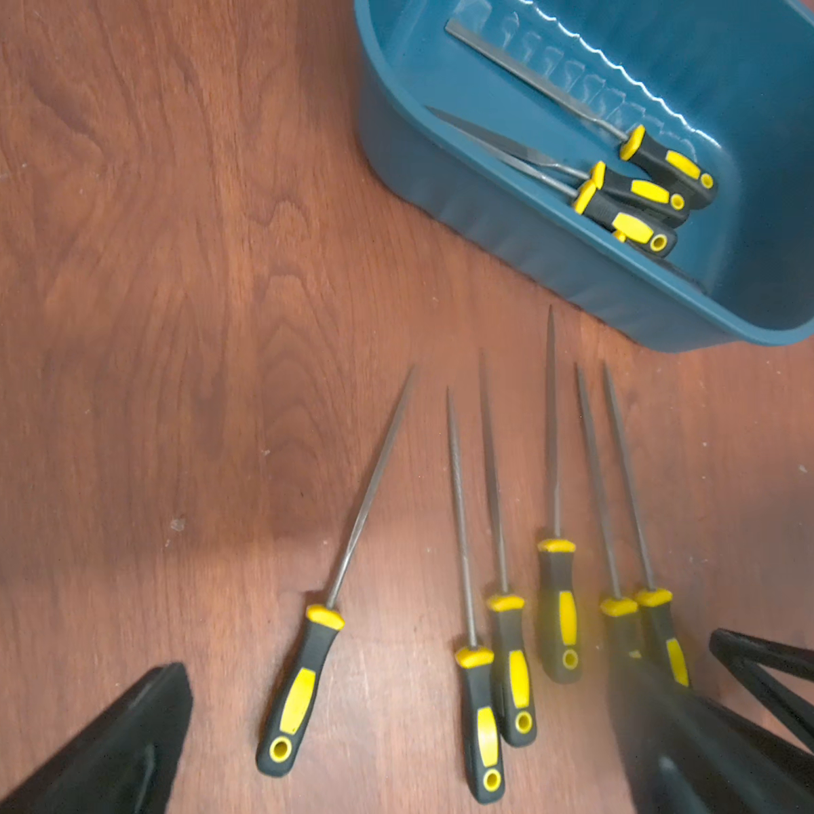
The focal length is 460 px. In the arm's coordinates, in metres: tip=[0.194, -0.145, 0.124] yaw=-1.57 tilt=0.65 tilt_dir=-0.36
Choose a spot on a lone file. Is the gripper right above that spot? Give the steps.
Lone file: pixel (302, 693)
Spot straight below the gripper: (341, 571)
Offset right in the picture ≈ -0.016 m
Offset up in the picture ≈ -0.044 m
Picture right, in the arm's axes = (cos(yaw), sin(yaw)) = (cos(-1.57), sin(-1.57)) = (0.001, -1.000)
Picture up, in the arm's axes = (-sin(yaw), cos(yaw)) = (1.000, 0.001)
Move = offset right × picture right + offset up × picture up = -0.016 × (0.001, -1.000) + (-0.044) × (1.000, 0.001) = (-0.044, 0.016) m
Target = tip + move = (0.194, -0.145) + (-0.044, 0.016) = (0.150, -0.129) m
Length of the move = √((-0.044)² + 0.016²) = 0.047 m
Lined up (within 0.02 m)? 0.047 ≥ 0.02, so no
